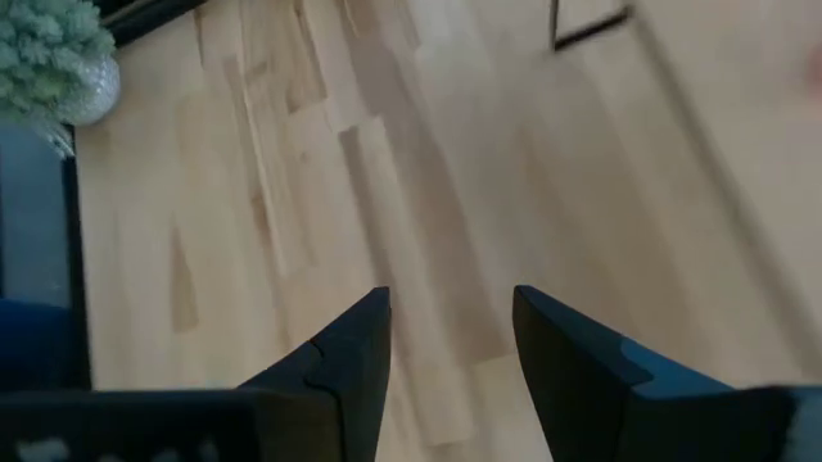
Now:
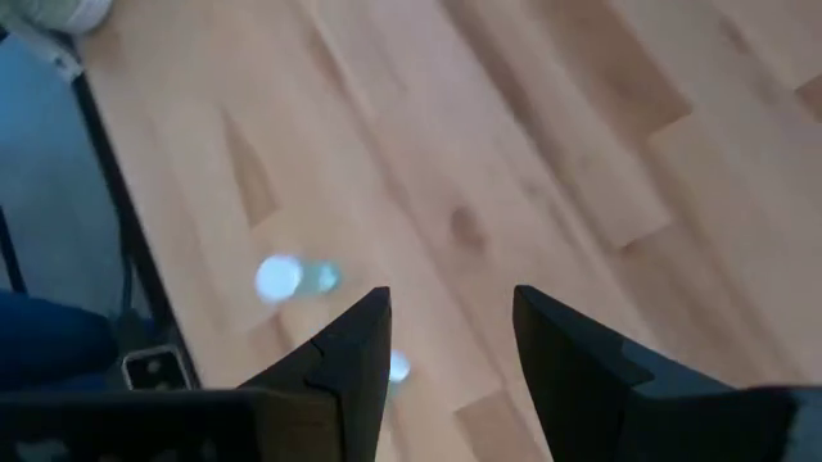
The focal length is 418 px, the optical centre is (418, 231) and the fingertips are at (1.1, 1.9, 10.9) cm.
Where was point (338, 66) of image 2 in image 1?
[268, 219]
